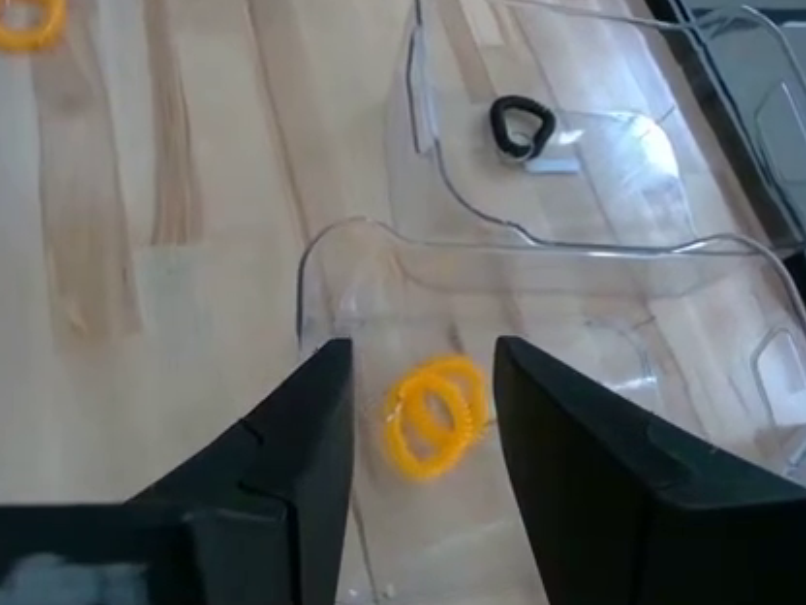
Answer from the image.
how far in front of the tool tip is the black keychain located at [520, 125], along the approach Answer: 36.2 centimetres
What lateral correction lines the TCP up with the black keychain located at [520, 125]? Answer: 9.2 centimetres to the right
